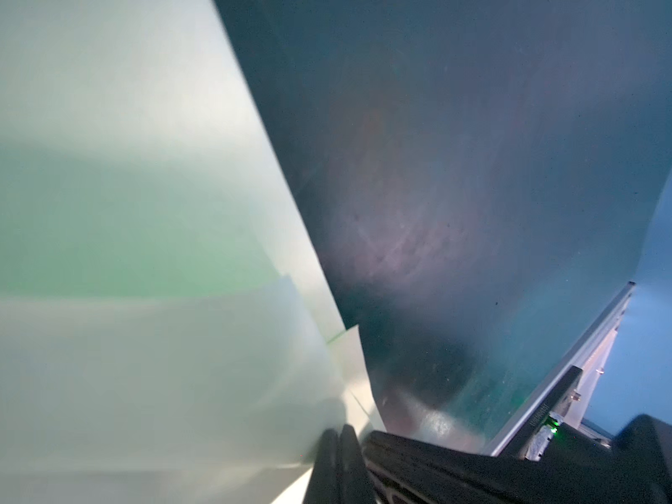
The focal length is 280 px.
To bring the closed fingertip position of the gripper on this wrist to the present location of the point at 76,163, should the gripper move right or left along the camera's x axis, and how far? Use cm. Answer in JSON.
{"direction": "left", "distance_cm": 3.8}

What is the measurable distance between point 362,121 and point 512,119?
6.7 cm

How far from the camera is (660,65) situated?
0.573 ft

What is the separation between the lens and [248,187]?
0.182 ft

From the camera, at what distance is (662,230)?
345 mm

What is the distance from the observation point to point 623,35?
0.434 ft

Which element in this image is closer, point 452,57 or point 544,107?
point 452,57

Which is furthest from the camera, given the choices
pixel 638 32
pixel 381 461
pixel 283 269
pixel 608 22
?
pixel 638 32

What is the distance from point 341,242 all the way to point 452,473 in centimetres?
8.2

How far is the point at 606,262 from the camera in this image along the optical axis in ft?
0.857

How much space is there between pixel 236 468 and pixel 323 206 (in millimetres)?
69

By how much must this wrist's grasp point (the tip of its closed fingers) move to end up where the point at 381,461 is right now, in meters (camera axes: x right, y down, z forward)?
(0.016, 0.014, 0.005)

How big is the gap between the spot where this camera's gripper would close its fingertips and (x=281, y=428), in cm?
2.2

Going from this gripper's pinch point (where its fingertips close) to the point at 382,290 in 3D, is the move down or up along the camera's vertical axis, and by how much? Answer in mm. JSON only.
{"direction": "up", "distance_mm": 44}

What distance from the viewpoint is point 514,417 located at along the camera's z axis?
228 mm

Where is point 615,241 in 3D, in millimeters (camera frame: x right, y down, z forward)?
(255, -8, 256)

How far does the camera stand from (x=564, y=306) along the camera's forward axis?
0.218 meters

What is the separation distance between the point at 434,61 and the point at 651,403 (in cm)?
64.8

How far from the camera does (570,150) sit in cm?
13.6

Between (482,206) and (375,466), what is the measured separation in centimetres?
9.7

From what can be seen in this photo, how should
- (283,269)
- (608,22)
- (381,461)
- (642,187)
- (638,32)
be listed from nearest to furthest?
(283,269)
(381,461)
(608,22)
(638,32)
(642,187)

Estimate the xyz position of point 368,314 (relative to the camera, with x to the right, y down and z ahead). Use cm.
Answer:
(1.0, 1.8, 8.6)

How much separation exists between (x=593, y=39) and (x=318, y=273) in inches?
5.72

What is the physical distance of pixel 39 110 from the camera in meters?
0.039

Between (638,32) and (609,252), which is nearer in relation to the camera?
(638,32)

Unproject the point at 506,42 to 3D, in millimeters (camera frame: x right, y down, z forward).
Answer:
(51, -59, 87)

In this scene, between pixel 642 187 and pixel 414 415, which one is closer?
pixel 414 415
